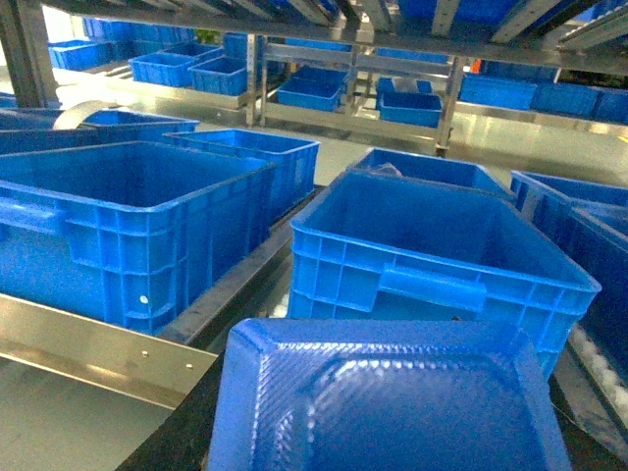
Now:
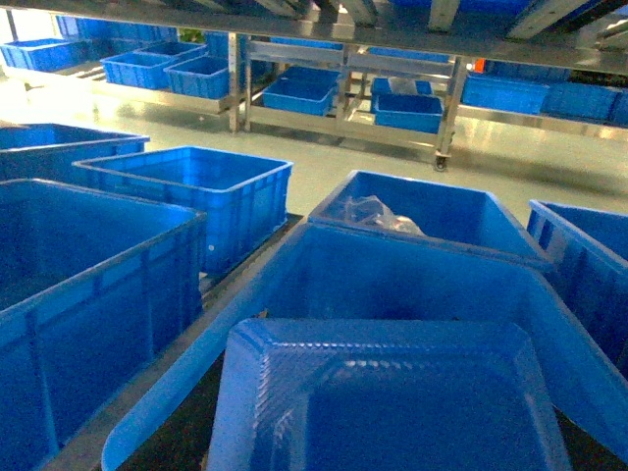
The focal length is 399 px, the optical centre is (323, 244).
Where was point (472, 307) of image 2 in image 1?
[463, 229]
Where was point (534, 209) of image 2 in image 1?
[514, 176]
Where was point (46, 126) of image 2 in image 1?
[112, 112]
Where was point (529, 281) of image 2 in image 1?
[501, 205]
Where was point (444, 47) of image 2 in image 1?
[444, 49]
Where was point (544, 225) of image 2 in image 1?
[521, 186]
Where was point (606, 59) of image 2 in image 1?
[565, 59]
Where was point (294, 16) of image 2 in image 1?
[327, 24]
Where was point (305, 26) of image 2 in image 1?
[335, 32]
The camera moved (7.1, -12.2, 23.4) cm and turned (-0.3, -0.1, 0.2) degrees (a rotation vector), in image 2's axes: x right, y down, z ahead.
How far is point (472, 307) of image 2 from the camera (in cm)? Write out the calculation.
Match in image 1: (463, 229)
Lens distortion: small
Without the rotation = (463, 229) rotated by (0.3, 0.1, -0.2) degrees = (464, 226)
Shift in y = 226 − 307 = -81 px
Pixels from centre = 226 − 244 = -18 px
Depth = (focal length × move down − pixels from centre × move ahead) ÷ shift = (399 × (-12.2) − (-18) × 23.4) ÷ (-81) = (-4867.8 − (-421.2)) ÷ (-81) = -4446.6 ÷ (-81) = 54.9 cm
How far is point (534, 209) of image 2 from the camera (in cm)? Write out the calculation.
Match in image 1: (514, 176)
Lens distortion: small
Without the rotation = (514, 176) rotated by (0.3, 0.1, -0.2) degrees = (515, 173)
Shift in y = 173 − 209 = -36 px
Pixels from centre = 173 − 244 = -71 px
Depth = (focal length × move down − pixels from centre × move ahead) ÷ shift = (399 × (-12.2) − (-71) × 23.4) ÷ (-36) = (-4867.8 − (-1661.4)) ÷ (-36) = -3206.4 ÷ (-36) = 89.1 cm
